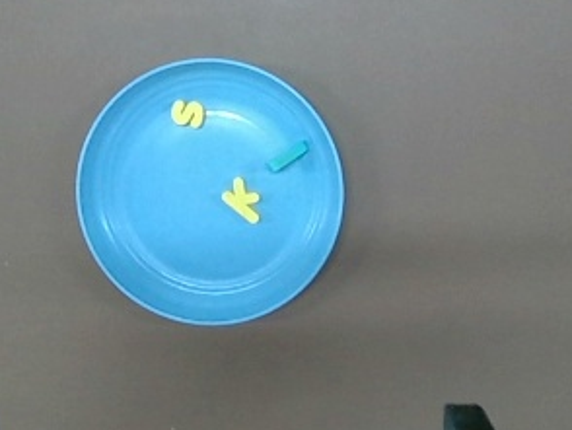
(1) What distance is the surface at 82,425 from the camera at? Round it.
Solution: 61 cm.
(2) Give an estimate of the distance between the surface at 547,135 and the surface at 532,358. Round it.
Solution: approx 17 cm
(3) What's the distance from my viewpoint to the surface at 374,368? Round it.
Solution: 60 cm from the camera.
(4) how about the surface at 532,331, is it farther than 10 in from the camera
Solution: yes
